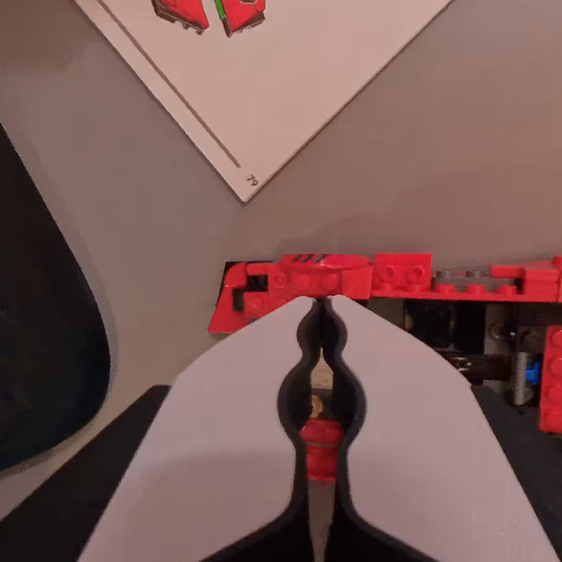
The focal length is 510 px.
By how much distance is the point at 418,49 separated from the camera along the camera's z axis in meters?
0.153

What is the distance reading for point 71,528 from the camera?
0.069 m

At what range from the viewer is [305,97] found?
16.5 cm

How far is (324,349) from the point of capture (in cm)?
12.3

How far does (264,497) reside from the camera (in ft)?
0.233

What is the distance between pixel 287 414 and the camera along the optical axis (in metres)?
0.093

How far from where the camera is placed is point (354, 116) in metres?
0.161

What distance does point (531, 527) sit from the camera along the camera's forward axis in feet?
0.206

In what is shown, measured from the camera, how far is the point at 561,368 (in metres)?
0.127
